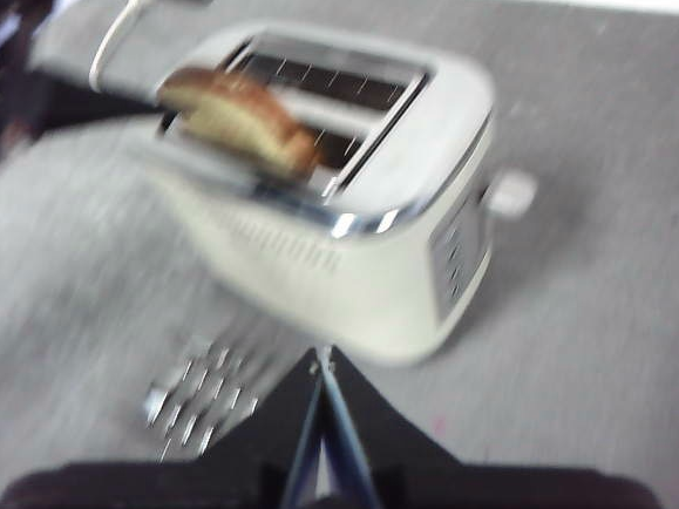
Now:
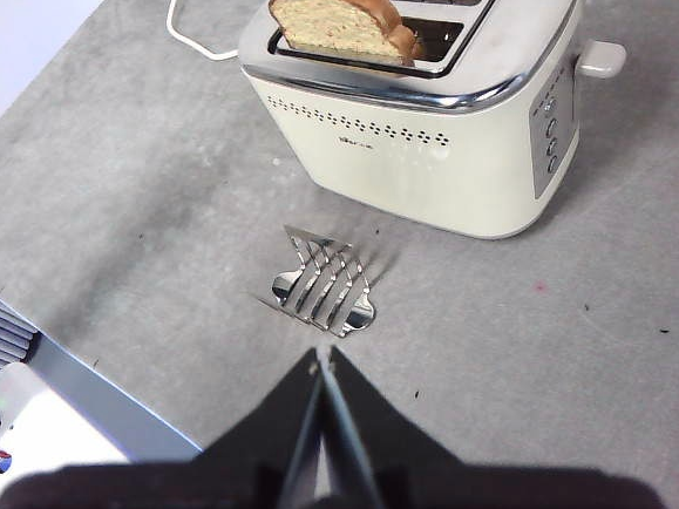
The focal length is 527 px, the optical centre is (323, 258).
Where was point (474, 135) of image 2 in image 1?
[369, 260]
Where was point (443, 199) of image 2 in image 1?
[342, 315]
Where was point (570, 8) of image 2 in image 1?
[475, 140]
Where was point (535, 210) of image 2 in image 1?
[437, 338]
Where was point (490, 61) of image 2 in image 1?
[389, 184]
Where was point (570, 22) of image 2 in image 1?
[478, 150]
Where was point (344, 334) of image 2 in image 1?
hidden
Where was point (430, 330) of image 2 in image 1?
hidden
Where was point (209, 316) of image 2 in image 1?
[70, 417]
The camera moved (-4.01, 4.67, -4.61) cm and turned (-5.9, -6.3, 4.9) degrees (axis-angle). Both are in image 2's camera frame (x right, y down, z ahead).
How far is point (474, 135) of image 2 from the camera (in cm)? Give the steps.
Match in image 1: (369, 260)
Lens distortion: small
With the camera's turn undone = (369, 260) rotated by (5.9, 6.3, -4.9) degrees = (426, 199)
Shift in y = 199 − 135 = 64 px
Pixels from centre = 199 − 258 = -59 px
Depth = (focal length × move down − pixels from centre × move ahead) / shift = (527 × 4.67 − (-59) × (-4.61)) / 64 = (2461.09 − 271.99) / 64 = 2189.1 / 64 = 34.2 cm
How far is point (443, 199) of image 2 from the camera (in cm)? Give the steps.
Match in image 1: (342, 315)
Lens distortion: small
With the camera's turn undone = (342, 315) rotated by (5.9, 6.3, -4.9) degrees = (403, 257)
Shift in y = 257 − 199 = 58 px
Pixels from centre = 257 − 258 = -1 px
Depth = (focal length × move down − pixels from centre × move ahead) / shift = (527 × 4.67 − (-1) × (-4.61)) / 58 = (2461.09 − 4.61) / 58 = 2456.48 / 58 = 42.4 cm
